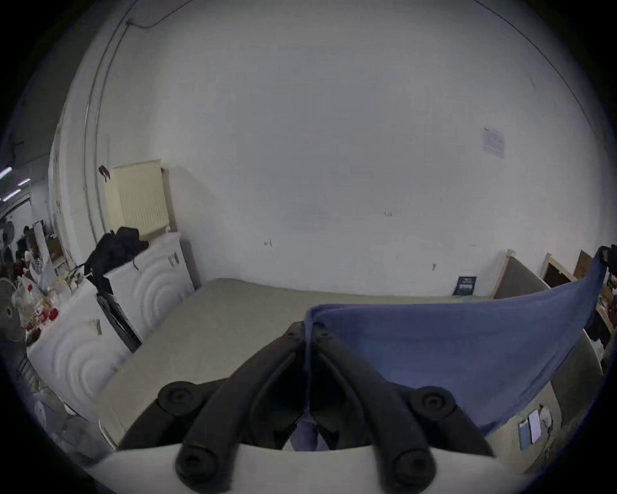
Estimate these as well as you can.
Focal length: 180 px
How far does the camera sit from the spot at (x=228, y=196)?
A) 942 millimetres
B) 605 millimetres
A
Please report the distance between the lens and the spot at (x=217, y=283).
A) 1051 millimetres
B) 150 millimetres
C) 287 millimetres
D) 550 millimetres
A
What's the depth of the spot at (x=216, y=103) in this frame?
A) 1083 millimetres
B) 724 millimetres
B
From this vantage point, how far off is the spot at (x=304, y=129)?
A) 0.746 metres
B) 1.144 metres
A
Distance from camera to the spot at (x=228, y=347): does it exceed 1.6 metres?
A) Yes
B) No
B
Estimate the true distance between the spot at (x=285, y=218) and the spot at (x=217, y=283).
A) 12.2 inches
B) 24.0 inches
B
